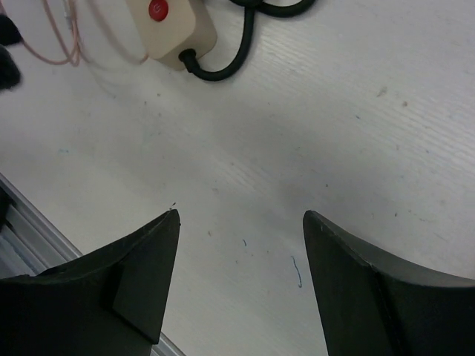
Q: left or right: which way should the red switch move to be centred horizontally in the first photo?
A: right
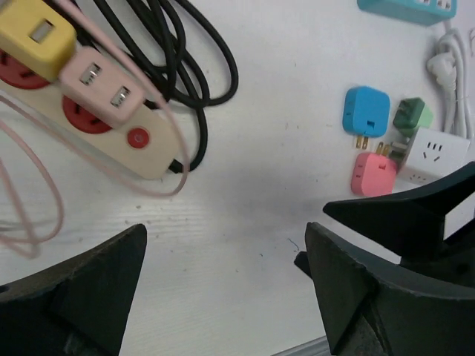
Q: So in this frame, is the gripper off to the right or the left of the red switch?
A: right
